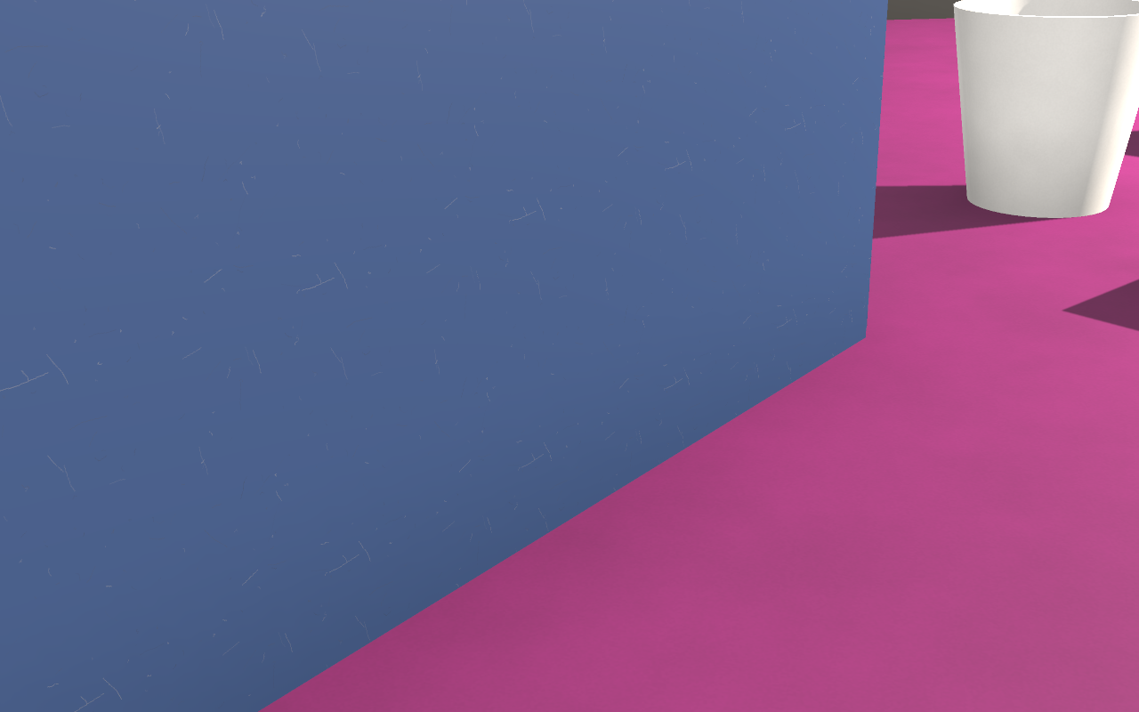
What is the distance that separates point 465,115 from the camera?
0.765ft

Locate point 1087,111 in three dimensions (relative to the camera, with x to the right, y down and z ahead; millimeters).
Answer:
(191, -90, 485)

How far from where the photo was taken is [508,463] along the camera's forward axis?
264 millimetres

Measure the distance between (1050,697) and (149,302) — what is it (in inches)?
6.30

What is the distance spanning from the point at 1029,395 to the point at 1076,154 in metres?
0.185

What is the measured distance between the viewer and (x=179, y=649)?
0.680ft

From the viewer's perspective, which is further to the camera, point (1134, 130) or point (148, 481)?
point (1134, 130)

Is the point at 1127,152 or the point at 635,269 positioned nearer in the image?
the point at 635,269

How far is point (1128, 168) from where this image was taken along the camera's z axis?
579 millimetres

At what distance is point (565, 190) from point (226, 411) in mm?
87

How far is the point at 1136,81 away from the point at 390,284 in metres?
0.367

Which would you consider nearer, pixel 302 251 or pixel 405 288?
pixel 302 251

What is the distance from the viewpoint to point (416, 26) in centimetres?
21.9

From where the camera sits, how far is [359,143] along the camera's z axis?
0.215m

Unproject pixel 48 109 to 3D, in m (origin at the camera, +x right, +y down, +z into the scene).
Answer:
(-0.068, -0.032, 0.171)

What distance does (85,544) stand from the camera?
189 mm

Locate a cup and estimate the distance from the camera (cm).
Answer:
(1046,101), 48.5 cm

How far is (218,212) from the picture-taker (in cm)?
19.6
